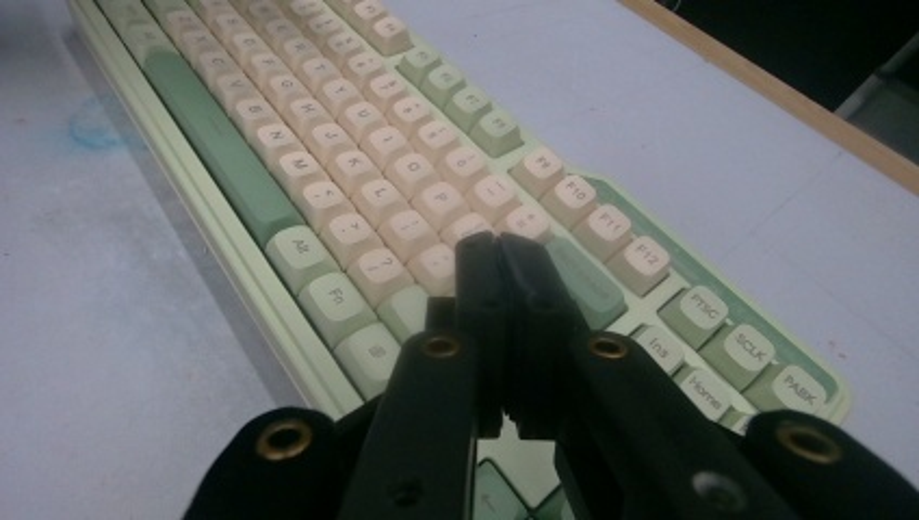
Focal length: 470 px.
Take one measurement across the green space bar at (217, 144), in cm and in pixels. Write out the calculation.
Physical size ≈ 1.8 cm
Opposite edges: (201, 156), (238, 130)
Size in pixels = √((238 - 201)² + (156 - 130)²) = 45 px
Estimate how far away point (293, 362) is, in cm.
14.7
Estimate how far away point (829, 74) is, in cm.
134.4
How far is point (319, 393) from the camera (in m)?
0.142
